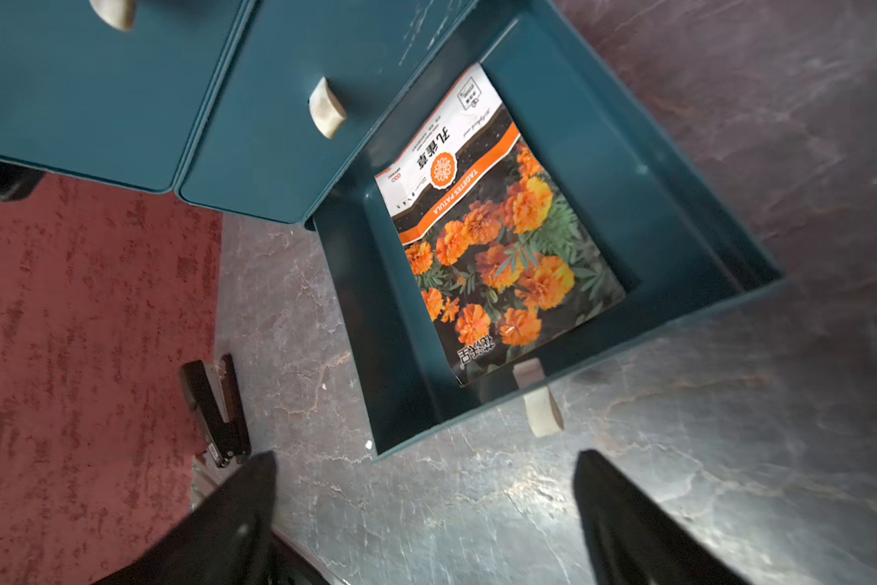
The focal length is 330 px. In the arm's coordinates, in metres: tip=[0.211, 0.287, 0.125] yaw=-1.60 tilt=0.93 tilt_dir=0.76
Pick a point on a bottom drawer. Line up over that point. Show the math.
Bottom drawer: pixel (685, 258)
Spot straight below the gripper: (538, 422)
Offset right in the image ≈ 0.055 m
Offset up in the image ≈ 0.070 m
Image right, in the arm's axes = (cos(yaw), sin(yaw)) = (cos(-1.60), sin(-1.60)) = (-0.029, -1.000)
Image up, in the arm's axes = (-sin(yaw), cos(yaw)) = (1.000, -0.029)
Move = offset right * image right + offset up * image up = 0.055 * (-0.029, -1.000) + 0.070 * (1.000, -0.029) = (0.068, -0.057) m
Target = tip + move = (0.211, 0.287) + (0.068, -0.057) = (0.279, 0.230) m
Distance to move = sqrt(0.068^2 + (-0.057)^2) = 0.089 m
Already lined up (within 0.02 m)? 0.089 >= 0.02, so no
